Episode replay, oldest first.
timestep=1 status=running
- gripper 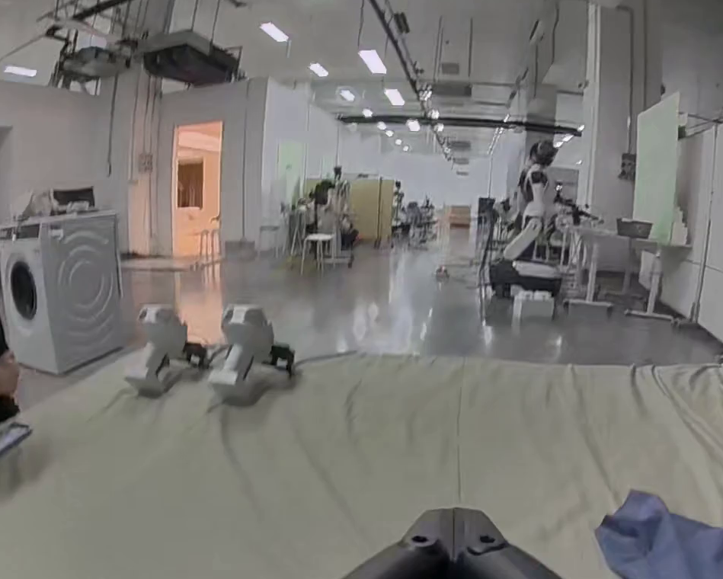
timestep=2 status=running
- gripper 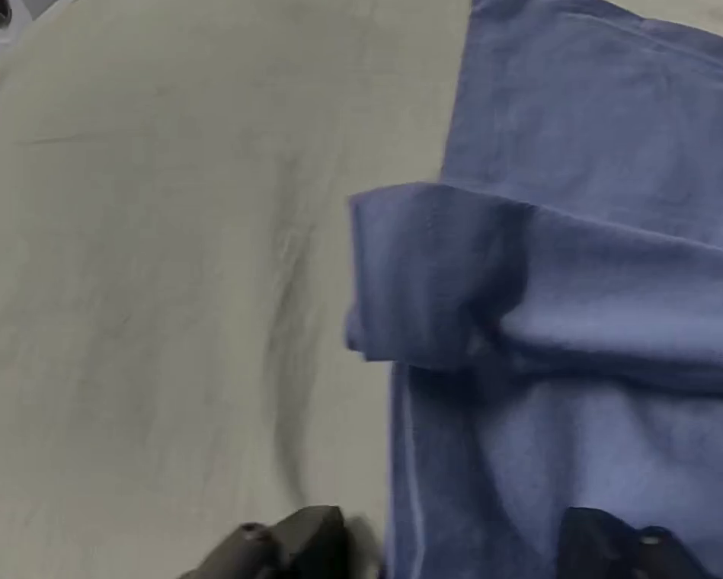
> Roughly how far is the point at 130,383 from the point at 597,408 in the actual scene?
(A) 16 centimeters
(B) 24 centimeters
A
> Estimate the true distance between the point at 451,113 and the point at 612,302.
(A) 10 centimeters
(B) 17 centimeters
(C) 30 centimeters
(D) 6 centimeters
A
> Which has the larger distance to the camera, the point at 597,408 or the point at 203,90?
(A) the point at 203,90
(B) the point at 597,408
A
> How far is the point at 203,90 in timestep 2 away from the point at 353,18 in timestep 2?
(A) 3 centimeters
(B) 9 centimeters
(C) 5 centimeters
B
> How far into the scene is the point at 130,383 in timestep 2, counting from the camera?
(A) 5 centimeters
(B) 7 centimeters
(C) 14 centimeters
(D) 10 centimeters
C
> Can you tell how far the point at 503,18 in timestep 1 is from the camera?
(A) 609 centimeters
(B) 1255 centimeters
A
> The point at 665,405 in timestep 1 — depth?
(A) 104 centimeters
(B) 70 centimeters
B
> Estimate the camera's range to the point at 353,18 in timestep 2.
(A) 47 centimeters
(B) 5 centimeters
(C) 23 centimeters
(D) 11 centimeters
C
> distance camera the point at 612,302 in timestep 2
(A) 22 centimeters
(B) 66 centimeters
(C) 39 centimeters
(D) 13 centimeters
D
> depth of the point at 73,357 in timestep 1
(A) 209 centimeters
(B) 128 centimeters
A
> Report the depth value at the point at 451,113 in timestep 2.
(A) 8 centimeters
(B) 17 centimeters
B
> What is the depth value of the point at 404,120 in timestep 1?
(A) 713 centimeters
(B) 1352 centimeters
A
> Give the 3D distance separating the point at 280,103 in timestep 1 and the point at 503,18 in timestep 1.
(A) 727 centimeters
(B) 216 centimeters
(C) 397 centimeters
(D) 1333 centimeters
C
